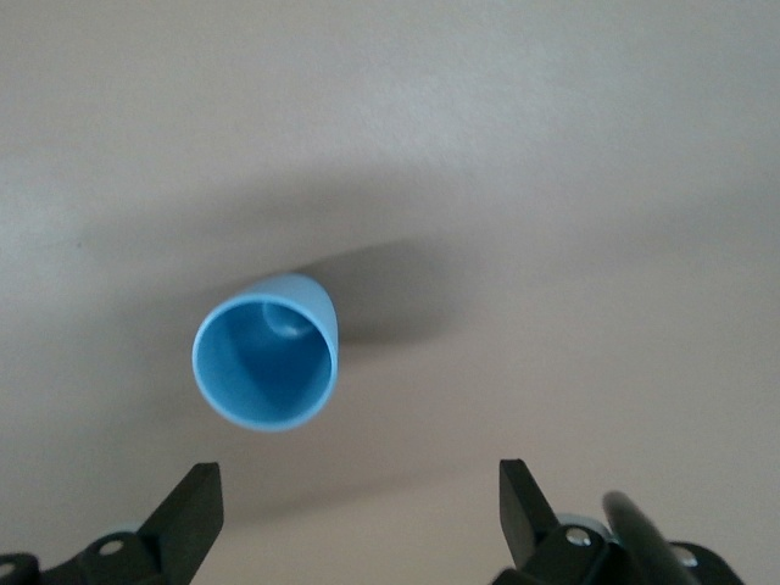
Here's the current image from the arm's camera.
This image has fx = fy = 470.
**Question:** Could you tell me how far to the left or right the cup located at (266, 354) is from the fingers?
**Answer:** 7.9 cm left, approximately.

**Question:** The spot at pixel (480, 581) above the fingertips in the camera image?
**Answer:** No.

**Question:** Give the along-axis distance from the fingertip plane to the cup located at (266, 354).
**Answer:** About 17.6 cm, forward only.

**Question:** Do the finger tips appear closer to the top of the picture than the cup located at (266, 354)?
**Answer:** No.

